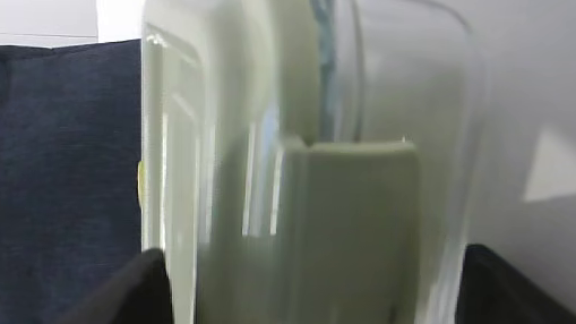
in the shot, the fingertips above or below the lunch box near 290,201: below
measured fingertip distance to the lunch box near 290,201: 39 mm
